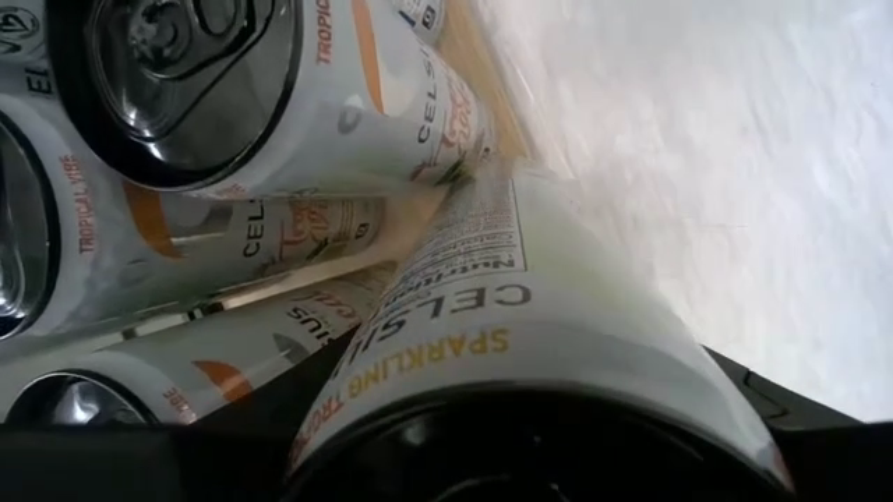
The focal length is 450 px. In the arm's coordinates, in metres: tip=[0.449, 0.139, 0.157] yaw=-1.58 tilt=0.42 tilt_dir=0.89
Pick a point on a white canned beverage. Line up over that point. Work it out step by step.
White canned beverage: at (516, 321)
Where the gripper would land: (492, 333)
Gap right in the image ≈ 0.015 m
Gap up in the image ≈ 0.015 m
Image right, in the arm's axes = (cos(yaw), sin(yaw)) = (cos(-1.58), sin(-1.58)) = (-0.009, -1.000)
Image up, in the arm's axes = (-sin(yaw), cos(yaw)) = (1.000, -0.009)
Move = gap right × image right + gap up × image up = 0.015 × (-0.009, -1.000) + 0.015 × (1.000, -0.009) = (0.015, -0.015) m
Goal = tip + move = (0.449, 0.139) + (0.015, -0.015) = (0.464, 0.124) m
Distance to move = √(0.015² + (-0.015)²) = 0.021 m
Lined up to begin with (within 0.02 m)? 0.021 ≥ 0.02, so no
